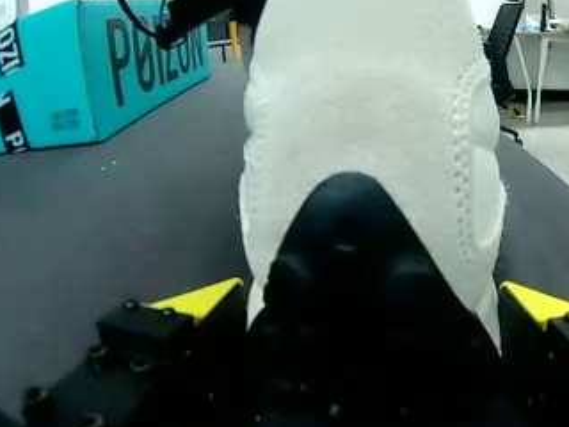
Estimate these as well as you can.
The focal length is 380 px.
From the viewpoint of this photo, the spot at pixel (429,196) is 8 cm away.
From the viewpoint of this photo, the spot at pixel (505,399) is 9 cm away.
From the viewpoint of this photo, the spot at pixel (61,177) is 30 cm away.
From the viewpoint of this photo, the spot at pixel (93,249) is 19 cm away.
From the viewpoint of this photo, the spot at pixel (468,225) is 8 cm away.
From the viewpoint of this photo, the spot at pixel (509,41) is 168 cm away.
